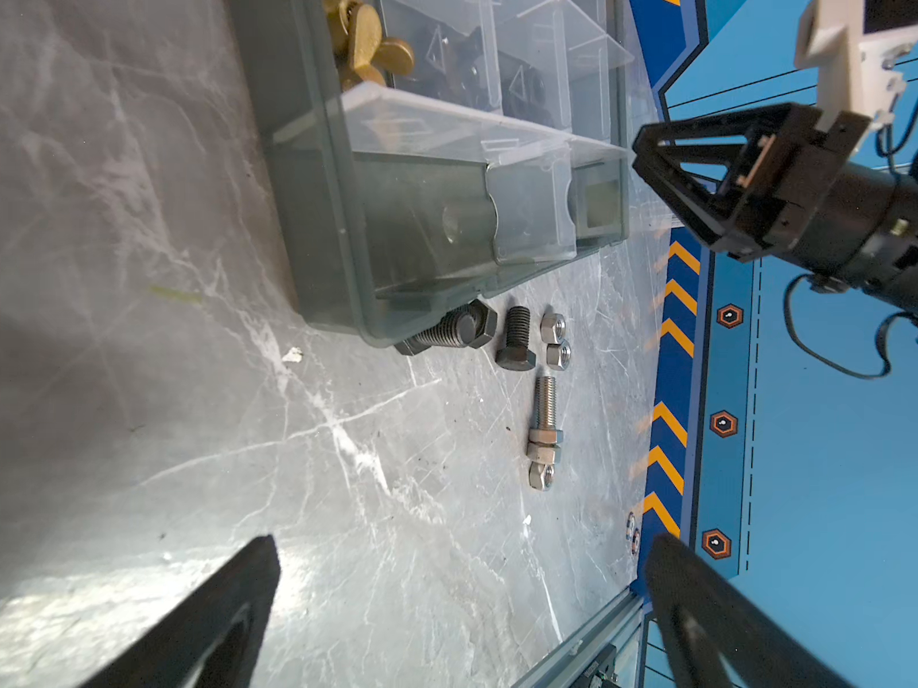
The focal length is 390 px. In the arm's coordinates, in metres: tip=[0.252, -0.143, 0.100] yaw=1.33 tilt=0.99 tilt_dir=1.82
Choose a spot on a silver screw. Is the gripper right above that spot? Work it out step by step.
Silver screw: pixel (545, 411)
Spot straight below the gripper: (271, 471)
Gap right in the picture ≈ 0.211 m
Gap up in the picture ≈ -0.018 m, after correcting for the viewing angle (in raw pixels, the point is above the landing spot)
Picture right, in the arm's axes = (cos(yaw), sin(yaw)) = (cos(1.33), sin(1.33)) = (0.238, 0.971)
Picture up, in the arm's axes = (-sin(yaw), cos(yaw)) = (-0.971, 0.238)
Move = gap right × picture right + gap up × picture up = 0.211 × (0.238, 0.971) + (-0.018) × (-0.971, 0.238) = (0.068, 0.201) m
Goal = tip + move = (0.252, -0.143) + (0.068, 0.201) = (0.320, 0.058) m
Distance to move = √(0.068² + 0.201²) = 0.212 m
Lined up (within 0.02 m)? 0.212 ≥ 0.02, so no
